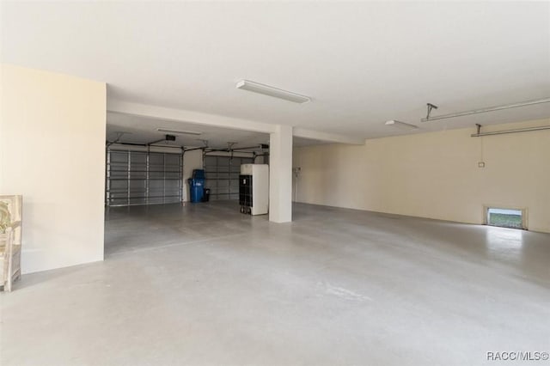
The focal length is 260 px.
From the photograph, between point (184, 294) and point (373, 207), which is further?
point (373, 207)

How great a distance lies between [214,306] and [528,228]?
735 centimetres

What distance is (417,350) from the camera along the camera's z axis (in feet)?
5.94

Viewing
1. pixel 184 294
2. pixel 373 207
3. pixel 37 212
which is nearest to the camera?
pixel 184 294

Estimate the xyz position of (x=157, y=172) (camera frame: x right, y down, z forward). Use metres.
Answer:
(-4.94, -0.45, 10.86)

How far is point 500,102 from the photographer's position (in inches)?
174

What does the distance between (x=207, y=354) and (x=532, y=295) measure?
324cm

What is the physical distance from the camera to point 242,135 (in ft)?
26.8

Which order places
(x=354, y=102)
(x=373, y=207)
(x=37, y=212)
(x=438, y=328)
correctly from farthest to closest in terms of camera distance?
(x=373, y=207) → (x=354, y=102) → (x=37, y=212) → (x=438, y=328)

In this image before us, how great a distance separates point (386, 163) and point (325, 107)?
481cm

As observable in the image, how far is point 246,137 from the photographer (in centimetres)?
859

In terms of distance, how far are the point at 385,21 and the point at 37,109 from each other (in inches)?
156

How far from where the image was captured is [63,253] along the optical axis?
3.30 m

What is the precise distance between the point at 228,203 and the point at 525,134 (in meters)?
9.71

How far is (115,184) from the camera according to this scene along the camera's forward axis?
9875 millimetres

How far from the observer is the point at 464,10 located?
1.95 m

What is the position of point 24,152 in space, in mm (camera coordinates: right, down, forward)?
(-2984, -363, 3074)

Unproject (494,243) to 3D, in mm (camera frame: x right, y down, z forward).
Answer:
(4041, 1115, 4750)

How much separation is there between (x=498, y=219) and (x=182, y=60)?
26.0 feet

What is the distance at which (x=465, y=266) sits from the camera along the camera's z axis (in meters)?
3.50

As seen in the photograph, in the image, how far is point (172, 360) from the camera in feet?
5.45

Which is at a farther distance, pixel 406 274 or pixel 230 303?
pixel 406 274

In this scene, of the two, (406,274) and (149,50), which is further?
(406,274)
